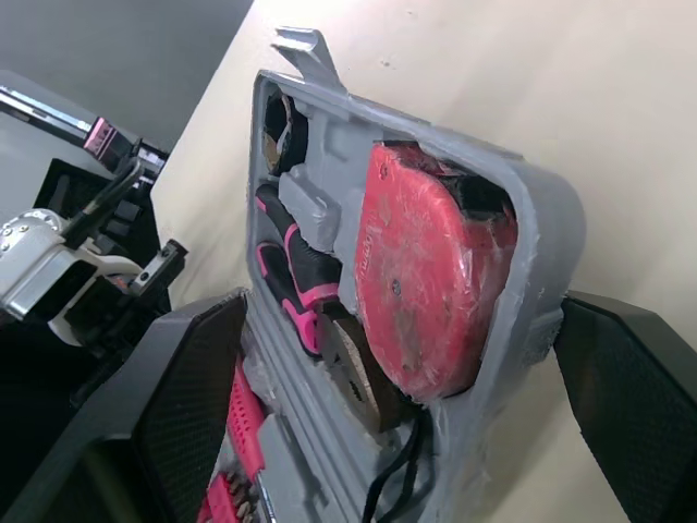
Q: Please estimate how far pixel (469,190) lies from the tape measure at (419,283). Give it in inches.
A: 1 in
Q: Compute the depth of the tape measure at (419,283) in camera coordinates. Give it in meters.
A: 0.10 m
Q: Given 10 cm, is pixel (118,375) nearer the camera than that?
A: Yes
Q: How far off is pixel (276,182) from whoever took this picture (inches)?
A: 8 in
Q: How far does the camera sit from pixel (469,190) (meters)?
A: 0.09 m
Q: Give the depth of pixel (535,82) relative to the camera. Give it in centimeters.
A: 17 cm
